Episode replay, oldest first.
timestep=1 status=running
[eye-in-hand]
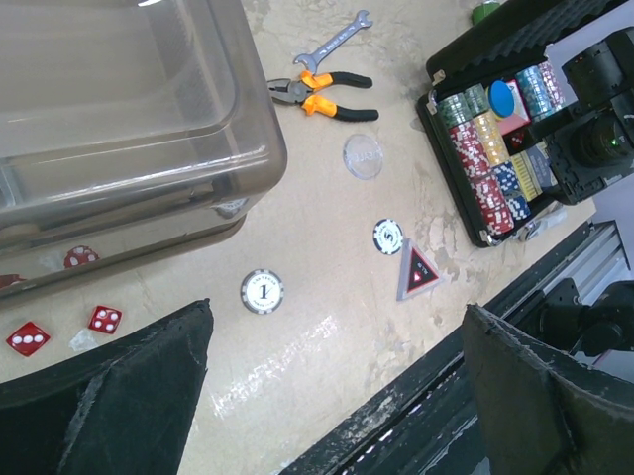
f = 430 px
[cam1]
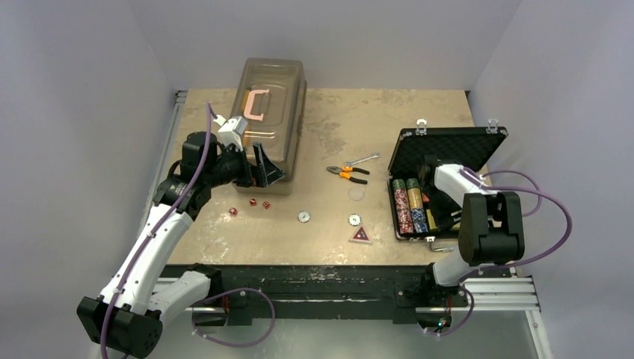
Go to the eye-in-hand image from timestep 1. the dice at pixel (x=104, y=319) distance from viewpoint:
0.317 m
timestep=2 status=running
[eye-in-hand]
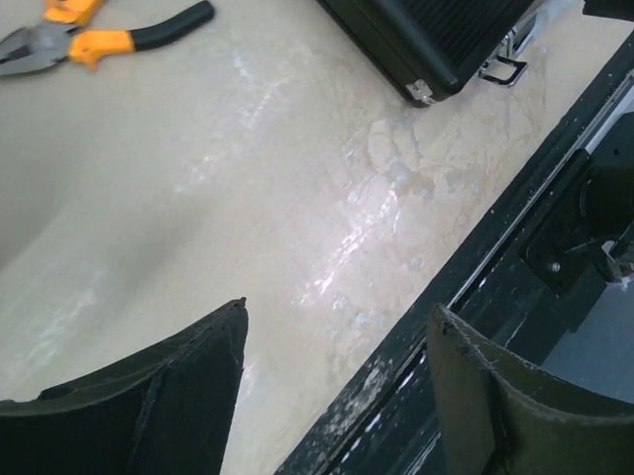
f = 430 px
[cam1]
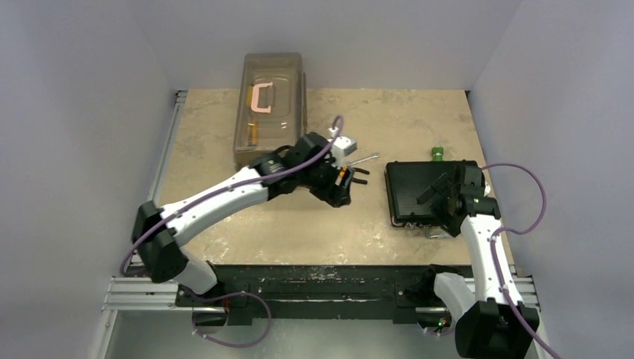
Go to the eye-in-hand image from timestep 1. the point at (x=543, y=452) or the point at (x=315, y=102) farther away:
The point at (x=315, y=102)
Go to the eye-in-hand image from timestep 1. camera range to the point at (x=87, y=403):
0.081 m
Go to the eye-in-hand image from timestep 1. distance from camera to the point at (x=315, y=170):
0.437 m
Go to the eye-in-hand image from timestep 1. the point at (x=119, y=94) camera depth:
0.157 m
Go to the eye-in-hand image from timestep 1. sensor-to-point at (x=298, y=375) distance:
0.398 m
